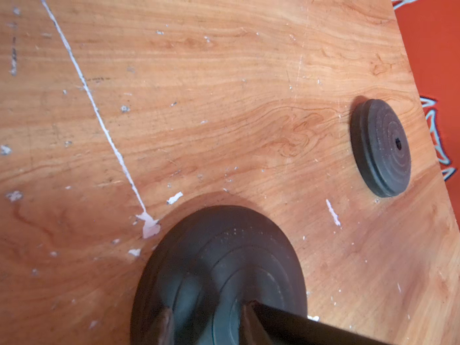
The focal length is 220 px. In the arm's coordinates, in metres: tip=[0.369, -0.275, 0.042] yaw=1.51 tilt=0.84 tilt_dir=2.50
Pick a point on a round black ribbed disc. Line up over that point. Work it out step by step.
Round black ribbed disc: pixel (219, 273)
Where the gripper would land: (193, 311)
Error right in the image ≈ 0.014 m
Error up in the image ≈ 0.015 m
Image right, in the arm's axes = (cos(yaw), sin(yaw)) = (cos(1.51), sin(1.51)) = (0.061, 0.998)
Image up, in the arm's axes = (-sin(yaw), cos(yaw)) = (-0.998, 0.061)
Move = error right * image right + error up * image up = 0.014 * (0.061, 0.998) + 0.015 * (-0.998, 0.061) = (-0.014, 0.015) m
New position = tip + move = (0.369, -0.275) + (-0.014, 0.015) = (0.355, -0.260) m
Length of the move = sqrt((-0.014)^2 + 0.015^2) = 0.021 m
Lined up already (within 0.02 m)? 0.021 >= 0.02, so no
